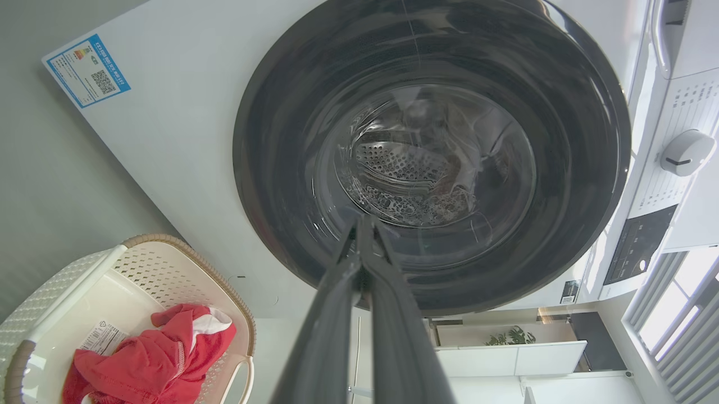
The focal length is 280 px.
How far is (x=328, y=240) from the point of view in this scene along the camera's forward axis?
446 millimetres

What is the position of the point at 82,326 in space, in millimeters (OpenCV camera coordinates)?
(-399, 159, 364)

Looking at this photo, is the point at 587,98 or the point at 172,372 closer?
the point at 587,98

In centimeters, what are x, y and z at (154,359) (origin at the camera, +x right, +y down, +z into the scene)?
(-30.4, 21.3, 38.4)

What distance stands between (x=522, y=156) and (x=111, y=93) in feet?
1.79

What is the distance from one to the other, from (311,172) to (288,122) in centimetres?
7.6

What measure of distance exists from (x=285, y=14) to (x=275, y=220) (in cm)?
25.5

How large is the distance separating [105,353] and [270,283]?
26.3cm

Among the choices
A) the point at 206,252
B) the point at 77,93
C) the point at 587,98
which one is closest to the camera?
the point at 587,98

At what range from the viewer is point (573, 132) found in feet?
0.92

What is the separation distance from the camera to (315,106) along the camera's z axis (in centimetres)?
31.5

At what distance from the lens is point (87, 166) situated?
416 millimetres

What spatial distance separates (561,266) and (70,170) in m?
0.75

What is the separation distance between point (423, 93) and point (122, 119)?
42.1 cm

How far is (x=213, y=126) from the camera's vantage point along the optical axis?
0.36 meters

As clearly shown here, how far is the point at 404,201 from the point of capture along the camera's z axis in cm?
43.3

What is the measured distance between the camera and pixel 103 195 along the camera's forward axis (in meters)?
0.43

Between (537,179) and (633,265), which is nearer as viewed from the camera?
(537,179)

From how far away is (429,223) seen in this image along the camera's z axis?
446 millimetres

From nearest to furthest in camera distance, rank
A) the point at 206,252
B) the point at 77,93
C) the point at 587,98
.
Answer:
the point at 587,98 → the point at 77,93 → the point at 206,252

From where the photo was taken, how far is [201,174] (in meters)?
0.41

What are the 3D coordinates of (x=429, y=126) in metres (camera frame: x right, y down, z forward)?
(0.086, -0.112, 0.341)
